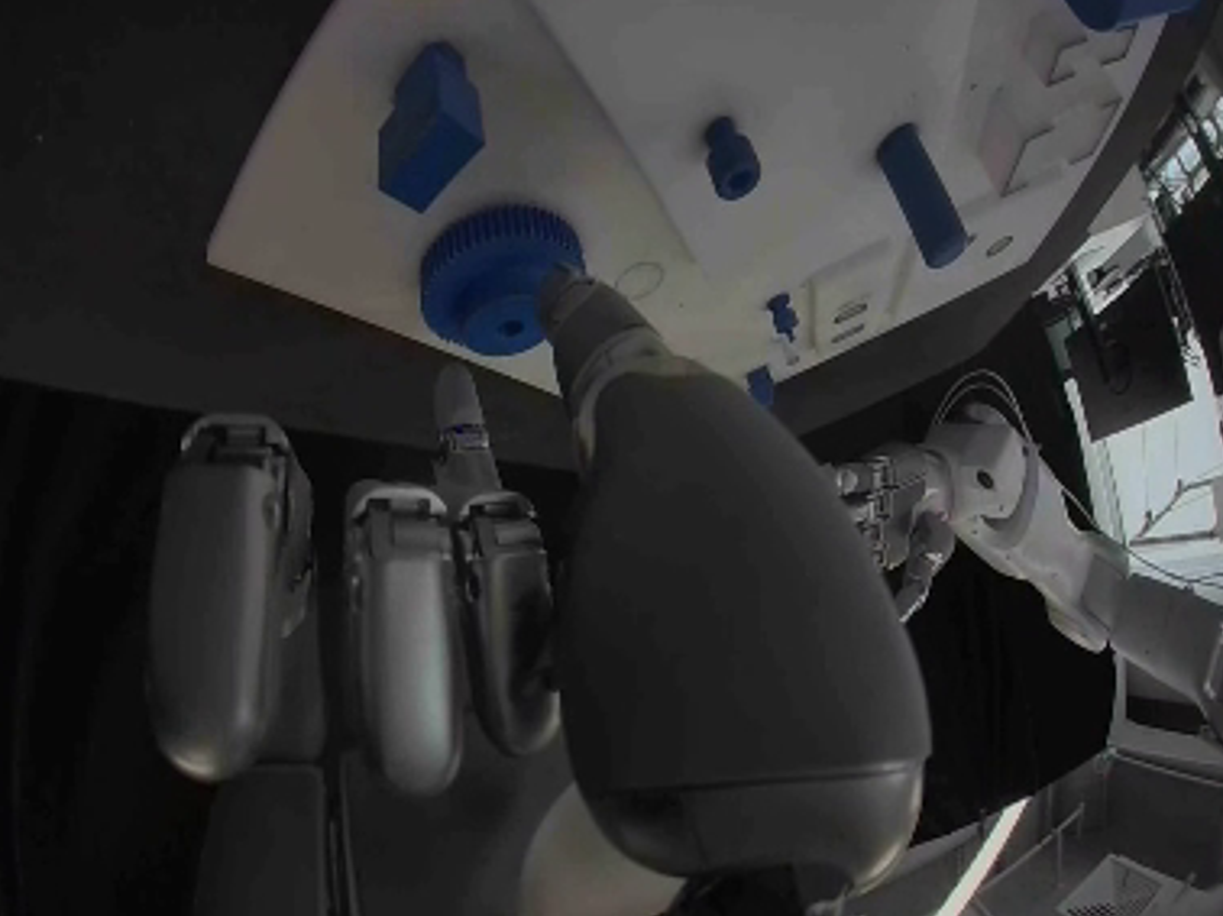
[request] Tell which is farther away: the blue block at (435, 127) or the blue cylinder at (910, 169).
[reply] blue cylinder
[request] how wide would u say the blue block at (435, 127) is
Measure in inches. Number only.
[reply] 1.0
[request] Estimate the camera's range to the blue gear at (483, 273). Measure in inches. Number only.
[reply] 5.4
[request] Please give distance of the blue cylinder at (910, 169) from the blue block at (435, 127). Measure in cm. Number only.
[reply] 14.1
